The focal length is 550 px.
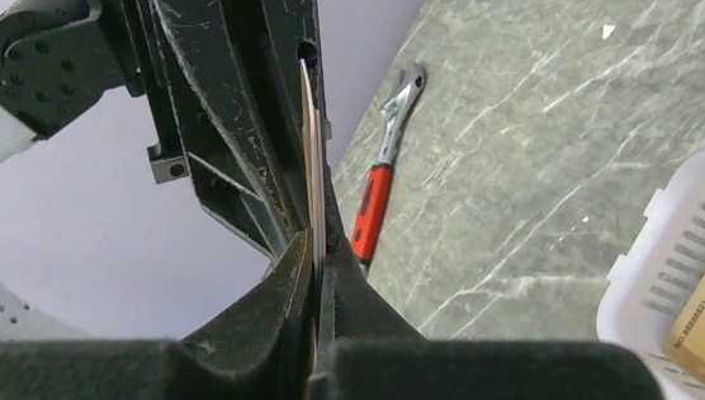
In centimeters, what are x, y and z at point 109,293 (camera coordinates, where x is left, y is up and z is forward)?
(34.8, -13.4, 78.6)

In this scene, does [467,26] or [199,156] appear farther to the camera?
[467,26]

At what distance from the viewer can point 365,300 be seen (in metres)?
0.10

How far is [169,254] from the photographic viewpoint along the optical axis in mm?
779

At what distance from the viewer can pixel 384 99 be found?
66.8 centimetres

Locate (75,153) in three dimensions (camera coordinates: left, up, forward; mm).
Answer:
(350, 59, 685)

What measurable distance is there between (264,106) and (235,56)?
0.02m

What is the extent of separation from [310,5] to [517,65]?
31.2 centimetres

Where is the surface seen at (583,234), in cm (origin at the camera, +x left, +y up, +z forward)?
(-14.2, -2.1, 34.0)

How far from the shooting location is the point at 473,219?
1.445 feet

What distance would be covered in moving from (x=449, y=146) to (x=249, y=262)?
0.41 metres

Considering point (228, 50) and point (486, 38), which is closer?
point (228, 50)

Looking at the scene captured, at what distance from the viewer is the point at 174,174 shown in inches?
8.96

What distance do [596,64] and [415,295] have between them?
0.763ft

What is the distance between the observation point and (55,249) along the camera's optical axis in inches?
29.04

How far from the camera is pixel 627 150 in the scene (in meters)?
0.33

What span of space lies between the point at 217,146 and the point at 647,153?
0.809 feet

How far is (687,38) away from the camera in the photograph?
0.32 m

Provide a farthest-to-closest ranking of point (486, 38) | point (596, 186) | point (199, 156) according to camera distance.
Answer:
point (486, 38) > point (596, 186) > point (199, 156)

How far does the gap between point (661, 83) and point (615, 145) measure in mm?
44

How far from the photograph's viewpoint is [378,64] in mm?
717

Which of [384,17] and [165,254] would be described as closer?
[384,17]

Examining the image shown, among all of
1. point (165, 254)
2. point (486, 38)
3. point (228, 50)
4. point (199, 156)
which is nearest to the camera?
point (228, 50)
